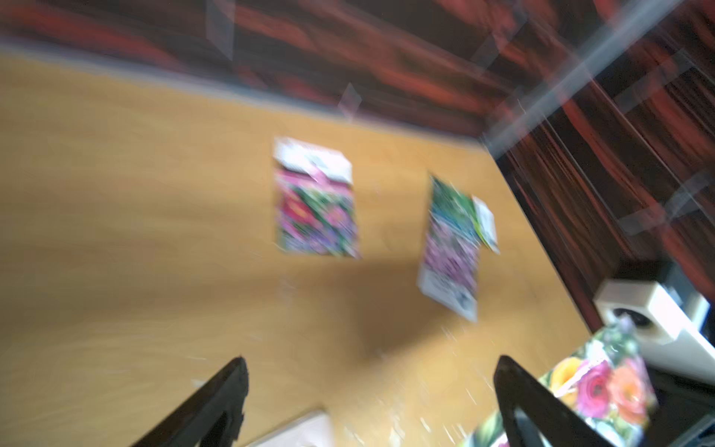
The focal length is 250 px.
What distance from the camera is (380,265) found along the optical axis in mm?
379

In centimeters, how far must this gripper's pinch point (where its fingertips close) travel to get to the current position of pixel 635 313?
18.6

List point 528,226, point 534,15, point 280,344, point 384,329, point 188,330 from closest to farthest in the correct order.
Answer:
point 188,330 → point 280,344 → point 384,329 → point 534,15 → point 528,226

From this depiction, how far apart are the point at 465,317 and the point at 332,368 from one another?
0.240 metres

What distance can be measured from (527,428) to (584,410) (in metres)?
0.106

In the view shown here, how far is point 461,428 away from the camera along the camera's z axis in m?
0.324

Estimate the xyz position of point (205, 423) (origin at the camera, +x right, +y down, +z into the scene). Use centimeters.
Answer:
(-4.6, 5.2, 7.1)

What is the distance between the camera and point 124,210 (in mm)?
257

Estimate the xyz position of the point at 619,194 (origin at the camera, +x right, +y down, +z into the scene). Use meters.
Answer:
(0.561, -0.067, 0.555)

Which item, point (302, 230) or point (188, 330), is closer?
point (188, 330)

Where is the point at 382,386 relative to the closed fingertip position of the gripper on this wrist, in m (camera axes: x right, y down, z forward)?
(0.019, 0.129, 0.205)

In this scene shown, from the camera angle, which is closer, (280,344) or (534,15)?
(280,344)

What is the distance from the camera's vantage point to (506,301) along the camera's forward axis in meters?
0.483

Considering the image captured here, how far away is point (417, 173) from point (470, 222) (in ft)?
0.494

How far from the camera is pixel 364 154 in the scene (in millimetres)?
475

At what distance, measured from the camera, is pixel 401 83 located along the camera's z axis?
19.81 inches

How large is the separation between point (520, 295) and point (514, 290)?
0.018 m

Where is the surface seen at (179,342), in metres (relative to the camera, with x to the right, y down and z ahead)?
(-0.174, 0.100, 0.232)

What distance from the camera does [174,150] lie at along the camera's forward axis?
12.11 inches

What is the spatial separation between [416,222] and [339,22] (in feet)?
1.044

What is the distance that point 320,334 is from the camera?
0.967 ft

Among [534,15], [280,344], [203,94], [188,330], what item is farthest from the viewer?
[534,15]

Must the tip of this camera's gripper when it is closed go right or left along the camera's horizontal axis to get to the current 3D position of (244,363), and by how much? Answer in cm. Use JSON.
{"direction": "left", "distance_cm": 4.6}

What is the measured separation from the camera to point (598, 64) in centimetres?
57.1

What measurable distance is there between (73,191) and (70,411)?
0.183 meters

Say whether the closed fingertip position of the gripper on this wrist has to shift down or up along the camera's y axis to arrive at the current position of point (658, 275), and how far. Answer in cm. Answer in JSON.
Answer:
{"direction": "up", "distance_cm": 2.1}
